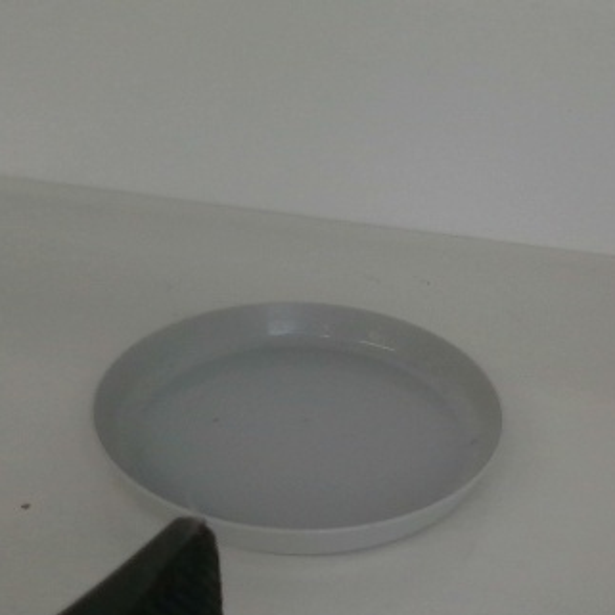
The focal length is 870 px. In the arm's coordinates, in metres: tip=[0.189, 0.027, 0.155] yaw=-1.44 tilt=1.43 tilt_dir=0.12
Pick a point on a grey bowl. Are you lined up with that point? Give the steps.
Grey bowl: pixel (296, 422)
Where the gripper would land if it went straight down: below the image
Offset right in the image ≈ -0.044 m
Offset up in the image ≈ 0.257 m
Image right, in the arm's axes = (cos(yaw), sin(yaw)) = (cos(-1.44), sin(-1.44)) = (0.130, -0.991)
Image up, in the arm's axes = (-sin(yaw), cos(yaw)) = (0.991, 0.130)
Move = offset right × image right + offset up × image up = -0.044 × (0.130, -0.991) + 0.257 × (0.991, 0.130) = (0.249, 0.077) m
Goal = tip + move = (0.189, 0.027) + (0.249, 0.077) = (0.438, 0.104) m
Length of the move = √(0.249² + 0.077²) = 0.261 m
Lined up (within 0.02 m)? 0.261 ≥ 0.02, so no
